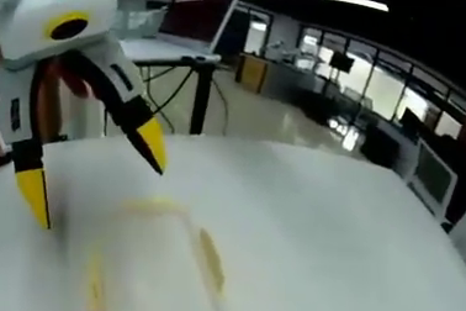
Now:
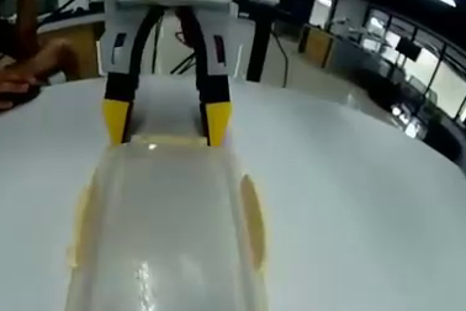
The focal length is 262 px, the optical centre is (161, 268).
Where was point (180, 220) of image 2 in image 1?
[161, 266]
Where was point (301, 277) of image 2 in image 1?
[252, 294]
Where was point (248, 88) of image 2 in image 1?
[195, 142]
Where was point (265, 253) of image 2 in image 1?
[224, 280]
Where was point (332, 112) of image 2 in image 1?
[268, 153]
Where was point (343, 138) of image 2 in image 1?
[278, 176]
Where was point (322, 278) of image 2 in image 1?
[268, 292]
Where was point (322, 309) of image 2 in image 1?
out of view
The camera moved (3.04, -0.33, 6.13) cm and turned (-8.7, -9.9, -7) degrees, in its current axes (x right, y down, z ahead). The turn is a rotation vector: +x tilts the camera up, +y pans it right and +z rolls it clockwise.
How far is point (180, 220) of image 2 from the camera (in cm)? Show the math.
Match in image 1: (161, 266)
Lens distortion: small
Corrected for the turn = (161, 266) rotated by (8.7, 9.9, 7) degrees = (210, 228)
Shift in x = 210 − 180 = 30 px
Pixels from centre = 210 − 161 = 49 px
Depth = (focal length × move right − pixels from centre × move ahead) ÷ shift = (262 × 3.04 − 49 × 6.13) ÷ 30 = (796.48 − 300.37) ÷ 30 = 496.11 ÷ 30 = 16.5 cm
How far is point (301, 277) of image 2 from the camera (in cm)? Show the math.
Match in image 1: (252, 294)
Lens distortion: too large to triangulate
Depth by eye ≈ 15.2 cm
